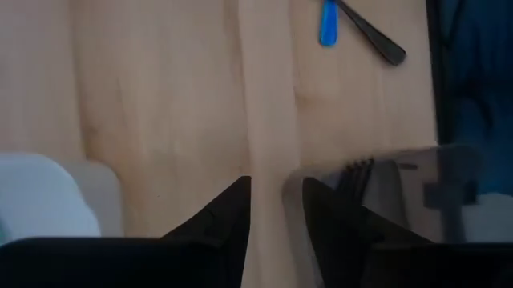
the dark utensil horizontal side vs hand: right
the dark utensil distance along gripper axis (m): 0.177
in-hand camera vertical offset from the gripper axis to the dark utensil (m; use signs: + is down): -0.059
